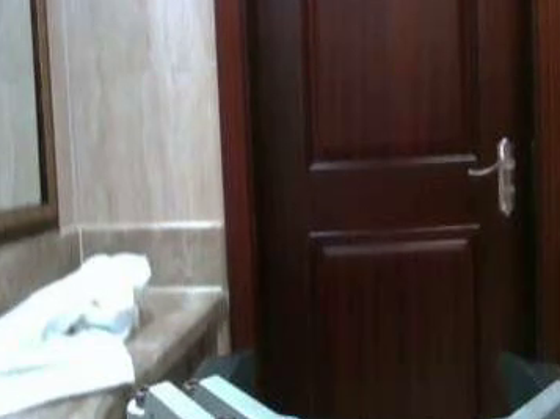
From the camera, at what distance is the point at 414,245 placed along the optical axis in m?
1.325

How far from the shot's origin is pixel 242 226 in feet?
4.216

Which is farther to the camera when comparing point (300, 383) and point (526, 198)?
point (300, 383)

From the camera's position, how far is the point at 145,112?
1.336 metres

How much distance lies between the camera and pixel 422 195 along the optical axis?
4.298 ft

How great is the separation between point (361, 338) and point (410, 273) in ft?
0.612

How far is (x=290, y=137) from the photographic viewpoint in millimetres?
1368

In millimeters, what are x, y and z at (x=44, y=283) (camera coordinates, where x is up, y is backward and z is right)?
(-123, -1236, -522)

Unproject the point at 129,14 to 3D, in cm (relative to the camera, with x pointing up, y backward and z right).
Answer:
(36.6, -133.2, -37.0)

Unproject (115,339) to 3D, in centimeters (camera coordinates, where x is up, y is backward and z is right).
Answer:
(-17.4, -97.1, -29.0)

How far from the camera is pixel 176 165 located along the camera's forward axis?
1.327 m

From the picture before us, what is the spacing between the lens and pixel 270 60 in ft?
4.473

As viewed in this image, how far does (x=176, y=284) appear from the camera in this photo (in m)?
1.328

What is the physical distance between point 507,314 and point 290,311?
1.898ft

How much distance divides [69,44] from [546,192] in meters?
1.209

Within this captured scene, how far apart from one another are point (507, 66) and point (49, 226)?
1144 mm

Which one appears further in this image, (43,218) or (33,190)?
(33,190)

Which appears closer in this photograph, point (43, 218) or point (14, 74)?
point (43, 218)

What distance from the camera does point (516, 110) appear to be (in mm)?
1239

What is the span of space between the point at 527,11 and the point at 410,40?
29.3cm

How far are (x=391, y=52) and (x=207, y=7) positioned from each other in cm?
47.0
